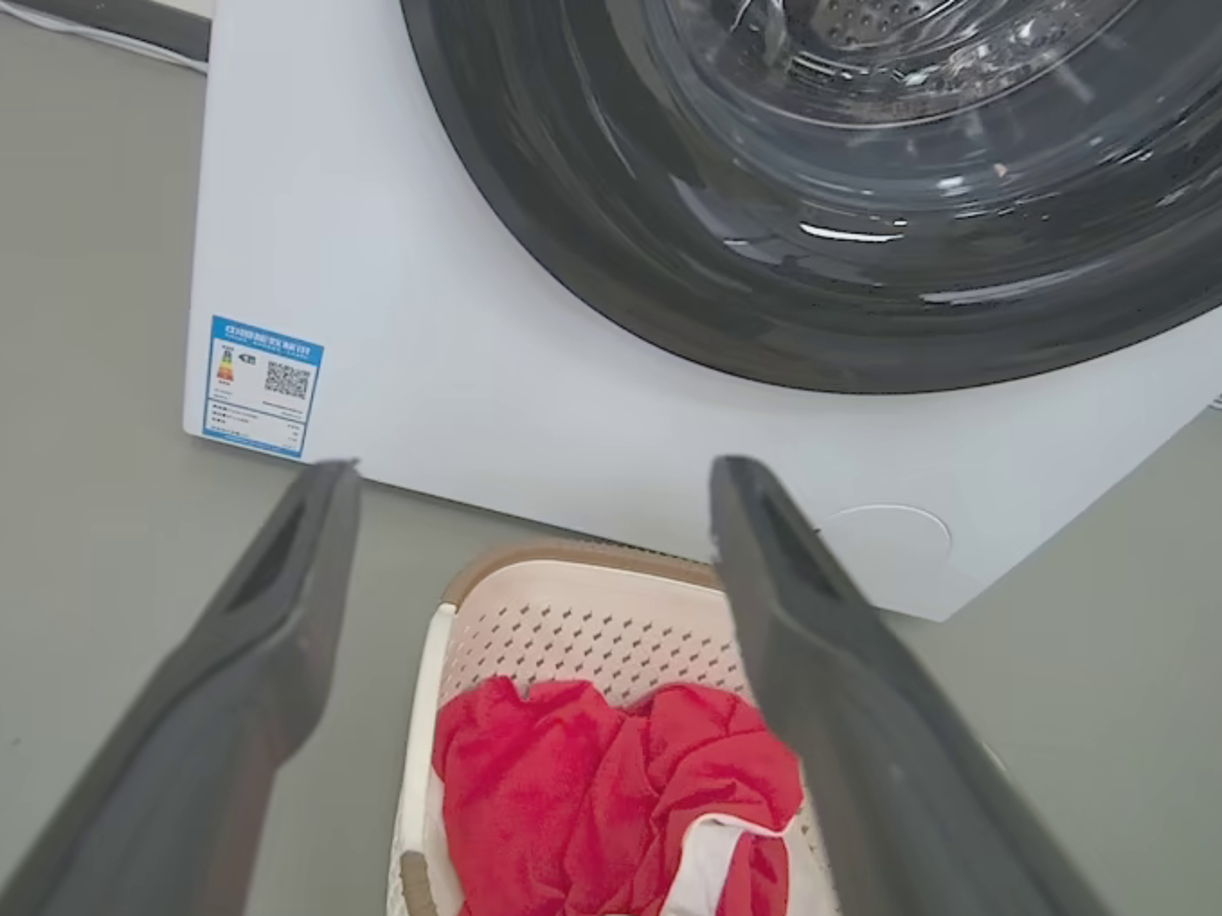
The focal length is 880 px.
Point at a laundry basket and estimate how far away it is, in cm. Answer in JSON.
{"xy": [594, 612], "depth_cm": 54.3}
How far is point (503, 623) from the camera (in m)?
0.529
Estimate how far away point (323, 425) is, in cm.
65.3
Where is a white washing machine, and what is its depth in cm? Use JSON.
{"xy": [834, 90], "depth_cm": 46.9}
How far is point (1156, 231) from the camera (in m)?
0.464
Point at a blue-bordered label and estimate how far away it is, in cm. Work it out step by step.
Location: (258, 378)
Edge pixels: (204, 376), (312, 399)
Size in the image = sqrt((312 - 204)^2 + (399 - 376)^2) = 110 px
True size ≈ 7.8 cm
Distance = focal length * true size / size in the image = 880 * 7.8 / 110 = 62.4 cm
